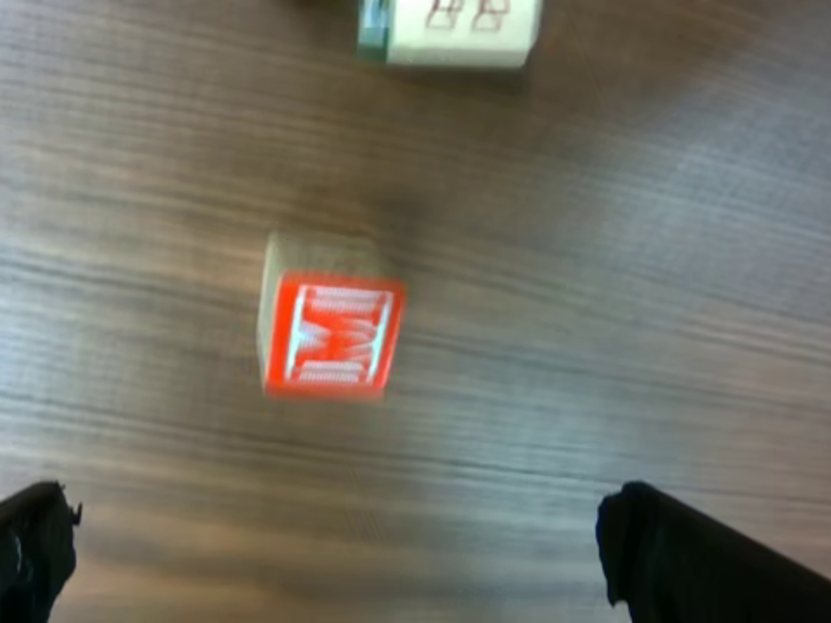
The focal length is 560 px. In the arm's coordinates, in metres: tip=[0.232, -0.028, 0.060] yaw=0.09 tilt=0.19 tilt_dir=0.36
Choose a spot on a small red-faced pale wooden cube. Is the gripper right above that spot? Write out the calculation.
Small red-faced pale wooden cube: pixel (331, 296)
Going straight down, the gripper lands at: (308, 384)
Offset right in the image ≈ 0.005 m
Offset up in the image ≈ 0.023 m
Image right, in the arm's axes = (cos(yaw), sin(yaw)) = (cos(0.09), sin(0.09)) = (0.996, 0.090)
Image up, in the arm's axes = (-sin(yaw), cos(yaw)) = (-0.090, 0.996)
Move = offset right × image right + offset up × image up = 0.005 × (0.996, 0.090) + 0.023 × (-0.090, 0.996) = (0.003, 0.023) m
New position = tip + move = (0.232, -0.028) + (0.003, 0.023) = (0.235, -0.005) m
Length of the move = √(0.003² + 0.023²) = 0.023 m
Lined up (within 0.02 m)? 0.023 ≥ 0.02, so no
